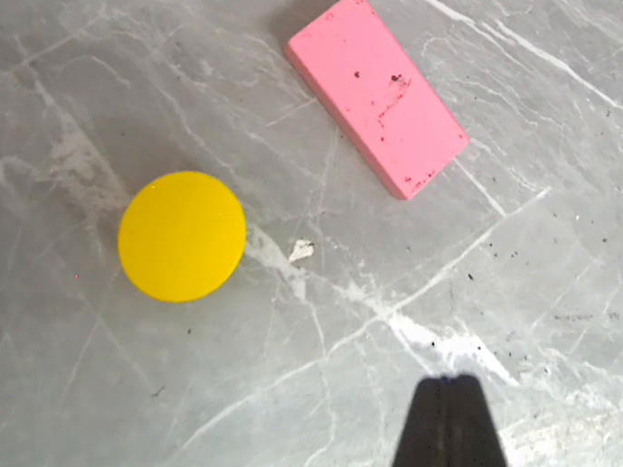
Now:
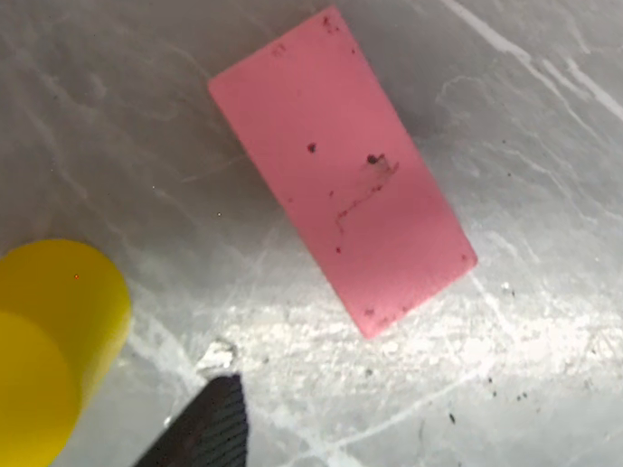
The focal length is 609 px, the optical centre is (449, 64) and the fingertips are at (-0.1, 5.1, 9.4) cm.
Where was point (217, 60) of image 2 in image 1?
[280, 42]
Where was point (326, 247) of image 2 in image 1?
[374, 138]
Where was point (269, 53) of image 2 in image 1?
[323, 19]
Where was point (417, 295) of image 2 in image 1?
[436, 165]
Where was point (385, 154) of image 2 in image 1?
[401, 74]
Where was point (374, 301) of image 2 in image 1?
[410, 172]
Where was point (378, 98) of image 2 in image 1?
[391, 42]
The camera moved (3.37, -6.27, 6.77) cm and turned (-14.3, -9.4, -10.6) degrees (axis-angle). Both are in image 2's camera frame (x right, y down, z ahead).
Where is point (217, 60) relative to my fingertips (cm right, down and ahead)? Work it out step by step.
Match in image 1: (280, 42)
Lens distortion: small
Without the rotation = (280, 42) rotated by (14.3, 9.4, 10.6) degrees = (400, -134)
Disparity in y = -134 - 60 = -194 px
Pixels from centre = -134 - 64 = -198 px
Depth = (focal length · move down - pixels from centre · move ahead) / disparity = (609 · (-6.27) - (-198) · 6.77) / (-194) = (-3818.43 - (-1340.46)) / (-194) = -2477.97 / (-194) = 12.8 cm
Right of the camera = (x - centre x) · depth / focal length = (217 - 449) · 12.8 / 609 = -4.9 cm
Down from the camera = (y - centre y) · depth / focal length = (60 - 64) · 12.8 / 609 = -0.1 cm
Offset = (right, down, depth) - fingertips = (-4.9, -0.1, 12.8) - (-0.1, 5.1, 9.4) = (-4.8, -5.2, 3.4) cm
Would the fingertips close on that exact spot? no
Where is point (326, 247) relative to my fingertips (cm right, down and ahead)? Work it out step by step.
Match in image 1: (374, 138)
Lens distortion: small
Without the rotation = (374, 138) rotated by (14.3, 9.4, 10.6) degrees = (476, -20)
Disparity in y = -20 - 247 = -267 px
Pixels from centre = -20 - 64 = -84 px
Depth = (focal length · move down - pixels from centre · move ahead) / disparity = (609 · (-6.27) - (-84) · 6.77) / (-267) = (-3818.43 - (-568.68)) / (-267) = -3249.75 / (-267) = 12.2 cm
Right of the camera ≈ -2.5 cm
Down from the camera ≈ 3.4 cm
Offset = (right, down, depth) - fingertips = (-2.5, 3.4, 12.2) - (-0.1, 5.1, 9.4) = (-2.4, -1.7, 2.8) cm
Would the fingertips close on that exact spot? no
